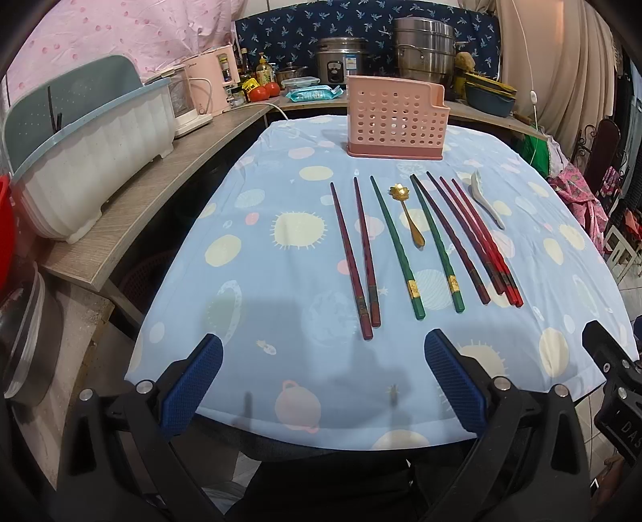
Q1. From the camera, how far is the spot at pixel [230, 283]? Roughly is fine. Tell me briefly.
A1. Roughly 242 millimeters from the viewpoint.

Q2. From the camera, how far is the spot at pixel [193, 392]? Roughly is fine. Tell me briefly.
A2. Roughly 77 millimeters from the viewpoint.

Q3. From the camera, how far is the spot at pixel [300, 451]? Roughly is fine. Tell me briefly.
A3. Roughly 156 millimeters from the viewpoint.

